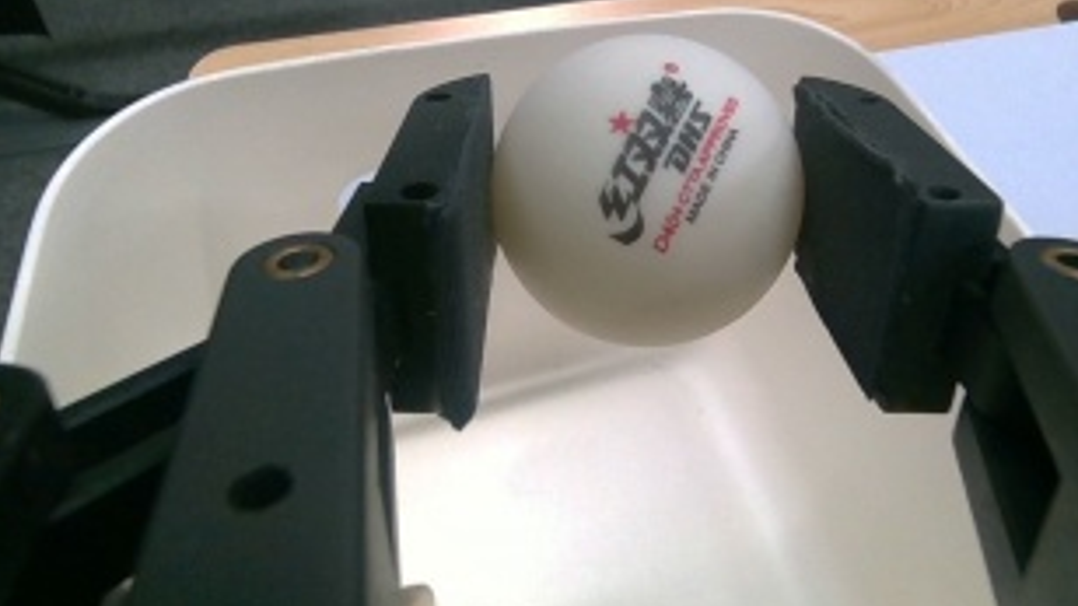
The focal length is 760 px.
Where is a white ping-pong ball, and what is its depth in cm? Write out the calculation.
Location: (649, 190)
Edge pixels: (647, 33), (647, 345)
Apparent size = 345 − 33 = 312 px
Real size ≈ 4.5 cm
Distance from the camera = focal length × real size / apparent size = 760 × 4.5 / 312 = 11.0 cm
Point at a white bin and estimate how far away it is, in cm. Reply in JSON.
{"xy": [117, 190], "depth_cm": 15.5}
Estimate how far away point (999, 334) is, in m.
0.077
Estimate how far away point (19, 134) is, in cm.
124.3
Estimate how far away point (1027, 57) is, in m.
0.434
